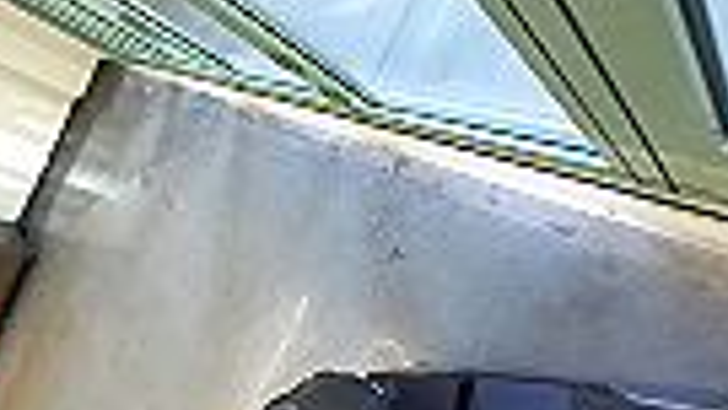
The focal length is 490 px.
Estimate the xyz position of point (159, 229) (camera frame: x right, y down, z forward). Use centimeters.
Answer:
(-102.7, 12.2, 248.7)

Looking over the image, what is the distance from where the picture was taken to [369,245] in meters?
1.477

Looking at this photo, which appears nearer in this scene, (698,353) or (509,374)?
(698,353)

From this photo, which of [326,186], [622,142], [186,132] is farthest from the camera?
[186,132]

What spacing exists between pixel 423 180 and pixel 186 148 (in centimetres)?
163.8

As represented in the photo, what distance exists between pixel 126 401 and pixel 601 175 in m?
2.058

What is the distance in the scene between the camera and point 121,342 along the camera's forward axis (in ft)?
7.626

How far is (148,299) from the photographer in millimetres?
2308

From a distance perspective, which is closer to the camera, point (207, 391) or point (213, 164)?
point (207, 391)

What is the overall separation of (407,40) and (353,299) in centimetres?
82.9

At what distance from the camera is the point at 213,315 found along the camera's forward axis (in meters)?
1.904

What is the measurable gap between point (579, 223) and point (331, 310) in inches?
30.08

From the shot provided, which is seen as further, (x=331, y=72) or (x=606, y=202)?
(x=331, y=72)

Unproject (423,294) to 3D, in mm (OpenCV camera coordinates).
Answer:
(157, 235, 1282)

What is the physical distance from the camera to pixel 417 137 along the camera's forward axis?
1.480 metres

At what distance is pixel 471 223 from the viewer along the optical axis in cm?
126.0

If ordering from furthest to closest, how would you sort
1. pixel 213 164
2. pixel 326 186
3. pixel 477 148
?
1. pixel 213 164
2. pixel 326 186
3. pixel 477 148

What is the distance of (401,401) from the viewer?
0.843 metres

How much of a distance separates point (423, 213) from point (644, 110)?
755 millimetres

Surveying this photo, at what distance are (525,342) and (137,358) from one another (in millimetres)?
1785

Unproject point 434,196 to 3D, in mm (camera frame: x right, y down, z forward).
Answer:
(199, -23, 1377)

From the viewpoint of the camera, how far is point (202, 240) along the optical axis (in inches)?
85.09

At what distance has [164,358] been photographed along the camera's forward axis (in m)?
2.024
